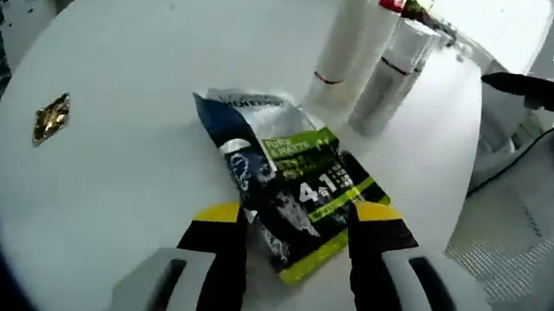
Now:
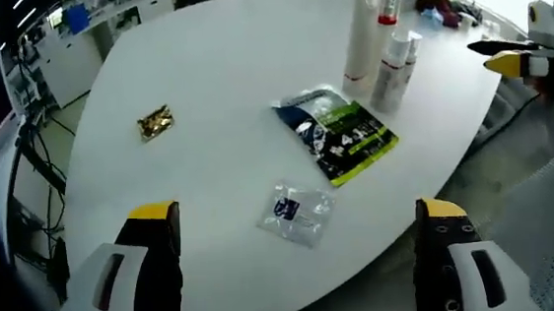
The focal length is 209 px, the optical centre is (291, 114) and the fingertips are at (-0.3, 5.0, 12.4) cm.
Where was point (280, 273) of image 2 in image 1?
out of view
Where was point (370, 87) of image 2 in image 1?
[352, 97]
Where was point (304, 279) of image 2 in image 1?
out of view
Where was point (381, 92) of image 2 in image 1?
[371, 106]
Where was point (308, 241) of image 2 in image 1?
out of view
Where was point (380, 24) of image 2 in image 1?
[382, 7]
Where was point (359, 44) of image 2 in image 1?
[348, 29]
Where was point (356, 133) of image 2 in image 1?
[324, 183]
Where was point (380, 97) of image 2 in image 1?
[366, 114]
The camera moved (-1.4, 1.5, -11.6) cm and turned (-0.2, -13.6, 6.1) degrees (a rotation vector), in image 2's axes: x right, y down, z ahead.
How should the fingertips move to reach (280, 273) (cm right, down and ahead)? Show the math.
Same point in image 1: out of view, so can't triangulate
Depth by eye ≈ 15.0 cm
Right of the camera ≈ -1.0 cm
Down from the camera ≈ 14.5 cm
Offset = (right, down, depth) − fingertips = (-1.0, 14.5, 15.0) − (-0.3, 5.0, 12.4) = (-0.7, 9.5, 2.6) cm
If I closed now, would that point be between the fingertips? no
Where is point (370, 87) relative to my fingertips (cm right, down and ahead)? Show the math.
Same point in image 1: (352, 97)
Lens distortion: too large to triangulate
Depth by eye ≈ 33.2 cm
Right of the camera ≈ 13.2 cm
Down from the camera ≈ -4.6 cm
Offset = (right, down, depth) − fingertips = (13.2, -4.6, 33.2) − (-0.3, 5.0, 12.4) = (13.5, -9.6, 20.8) cm
If I closed now, would that point be between the fingertips? no
